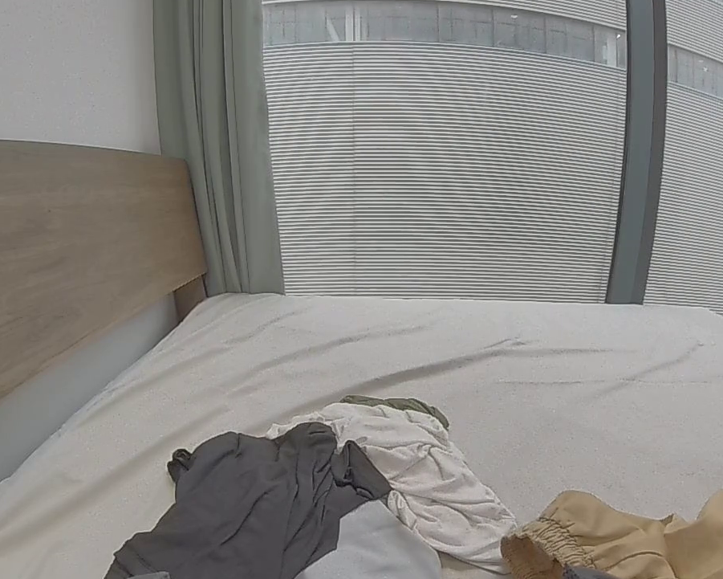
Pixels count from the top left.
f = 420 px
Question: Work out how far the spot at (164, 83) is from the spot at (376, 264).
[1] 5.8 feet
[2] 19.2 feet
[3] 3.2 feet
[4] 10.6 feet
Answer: [3]

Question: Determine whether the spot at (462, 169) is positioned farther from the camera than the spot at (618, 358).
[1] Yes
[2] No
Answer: [1]

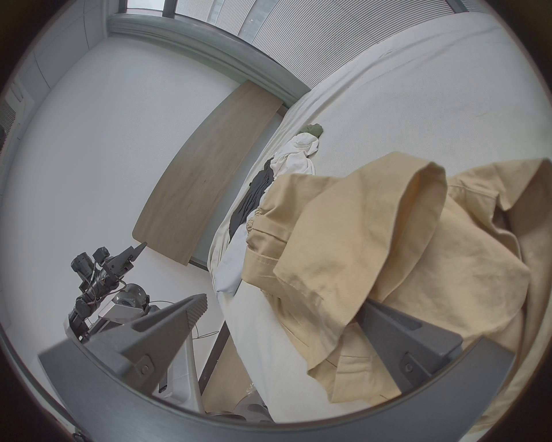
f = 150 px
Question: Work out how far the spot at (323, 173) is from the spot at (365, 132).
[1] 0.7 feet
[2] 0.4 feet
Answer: [2]

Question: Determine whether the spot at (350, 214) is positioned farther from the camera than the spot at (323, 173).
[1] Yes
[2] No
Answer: [2]

